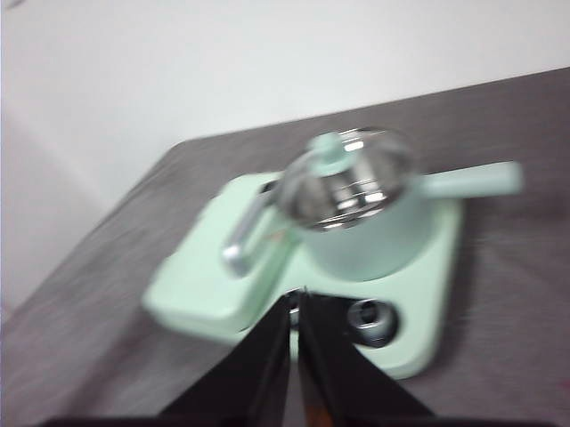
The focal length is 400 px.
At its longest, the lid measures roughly 0.154 m.
